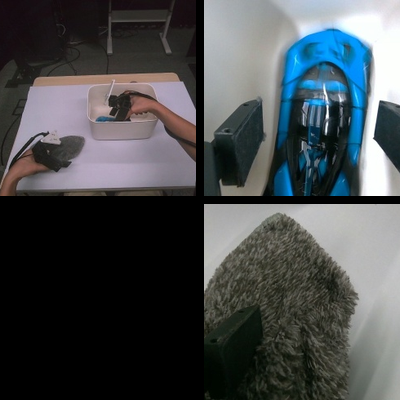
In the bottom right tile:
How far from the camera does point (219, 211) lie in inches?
6.63

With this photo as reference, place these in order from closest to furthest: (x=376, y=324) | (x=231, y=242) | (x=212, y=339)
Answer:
(x=212, y=339), (x=376, y=324), (x=231, y=242)

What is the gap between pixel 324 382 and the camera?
8.7 cm

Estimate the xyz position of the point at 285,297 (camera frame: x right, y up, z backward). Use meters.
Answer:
(-0.011, 0.003, -0.126)

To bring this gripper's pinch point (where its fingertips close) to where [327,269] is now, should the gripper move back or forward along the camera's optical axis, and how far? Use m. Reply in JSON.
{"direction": "forward", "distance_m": 0.019}

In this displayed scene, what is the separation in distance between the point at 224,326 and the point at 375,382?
0.103 metres

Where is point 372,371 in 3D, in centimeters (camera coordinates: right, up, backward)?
(5.0, -4.9, -12.0)

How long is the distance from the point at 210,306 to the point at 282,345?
0.058 meters

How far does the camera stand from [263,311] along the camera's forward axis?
10.1 centimetres

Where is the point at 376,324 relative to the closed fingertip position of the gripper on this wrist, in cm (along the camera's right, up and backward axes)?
(3.6, -1.0, -1.9)

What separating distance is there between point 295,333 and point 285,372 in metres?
0.023

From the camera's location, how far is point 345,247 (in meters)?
0.155

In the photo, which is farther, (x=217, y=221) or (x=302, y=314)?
(x=217, y=221)

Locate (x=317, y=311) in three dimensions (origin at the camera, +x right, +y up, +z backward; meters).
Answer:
(0.010, -0.006, -0.111)

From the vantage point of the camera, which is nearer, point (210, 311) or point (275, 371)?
point (275, 371)

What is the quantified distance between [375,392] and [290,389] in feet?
0.248

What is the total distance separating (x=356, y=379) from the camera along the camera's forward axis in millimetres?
118

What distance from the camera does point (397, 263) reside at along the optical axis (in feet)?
0.489

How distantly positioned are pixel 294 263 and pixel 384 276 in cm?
7.7

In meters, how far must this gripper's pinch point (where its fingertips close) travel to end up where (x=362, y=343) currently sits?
0.036

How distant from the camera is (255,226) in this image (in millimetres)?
163

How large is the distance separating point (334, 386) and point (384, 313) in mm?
75

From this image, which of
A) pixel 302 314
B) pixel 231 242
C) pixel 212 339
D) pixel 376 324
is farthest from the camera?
pixel 231 242

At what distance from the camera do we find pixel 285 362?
0.073 metres

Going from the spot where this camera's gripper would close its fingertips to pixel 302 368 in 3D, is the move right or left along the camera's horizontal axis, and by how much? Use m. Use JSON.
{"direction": "left", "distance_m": 0.021}

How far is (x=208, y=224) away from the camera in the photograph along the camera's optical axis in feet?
0.536
